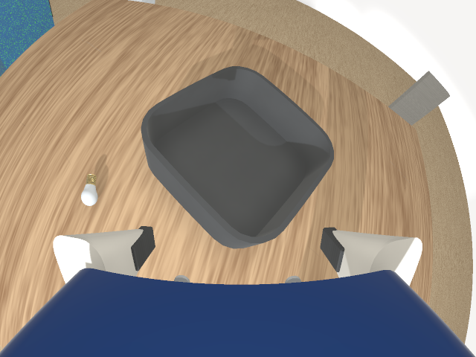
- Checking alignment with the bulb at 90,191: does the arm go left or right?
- Left.
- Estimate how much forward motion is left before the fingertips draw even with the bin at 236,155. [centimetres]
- 21.6 cm.
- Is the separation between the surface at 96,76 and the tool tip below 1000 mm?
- Yes.
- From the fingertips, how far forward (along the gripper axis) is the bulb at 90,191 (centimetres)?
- 11.2 cm.
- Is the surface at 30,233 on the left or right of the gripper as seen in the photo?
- Left.
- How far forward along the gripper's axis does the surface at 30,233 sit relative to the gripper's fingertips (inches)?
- 2.8 in.
